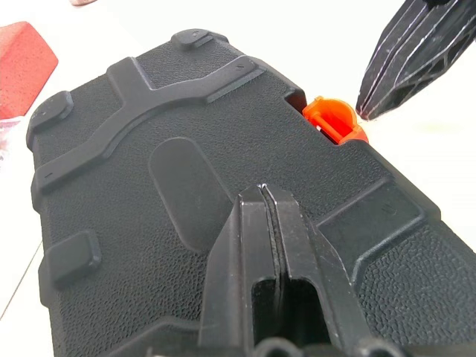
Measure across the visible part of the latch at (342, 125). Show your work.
Real size ≈ 2.8 cm
Opposite edges: (313, 100), (360, 140)
Apparent size = √((360 − 313)² + (140 − 100)²) = 62 px
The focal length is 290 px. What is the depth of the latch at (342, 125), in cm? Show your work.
Depth = focal length × real size / apparent size = 290 × 2.8 / 62 = 13.1 cm
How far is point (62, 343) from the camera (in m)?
0.10
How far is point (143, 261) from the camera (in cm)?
10.9
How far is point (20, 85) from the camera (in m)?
0.29
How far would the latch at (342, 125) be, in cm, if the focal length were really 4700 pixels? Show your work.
Depth = focal length × real size / apparent size = 4700 × 2.8 / 62 = 212.3 cm
